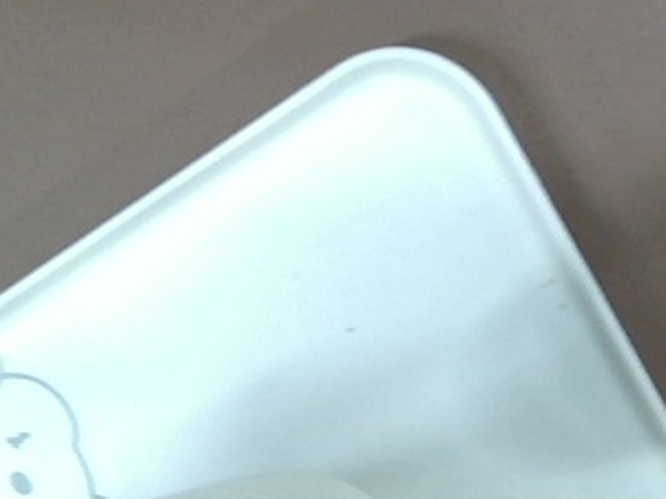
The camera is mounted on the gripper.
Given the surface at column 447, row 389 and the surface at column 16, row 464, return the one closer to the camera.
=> The surface at column 447, row 389.
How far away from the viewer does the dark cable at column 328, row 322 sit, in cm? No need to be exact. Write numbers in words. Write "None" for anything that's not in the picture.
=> None
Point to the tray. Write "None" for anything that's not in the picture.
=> column 305, row 304
